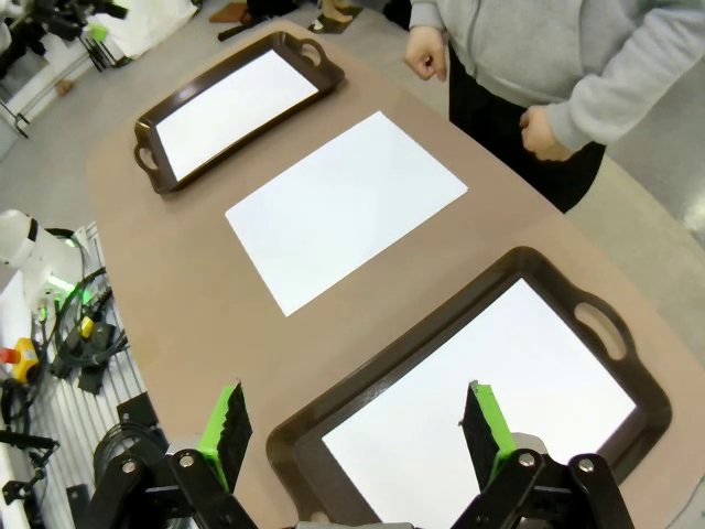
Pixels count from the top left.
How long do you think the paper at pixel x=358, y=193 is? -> 11.6 in
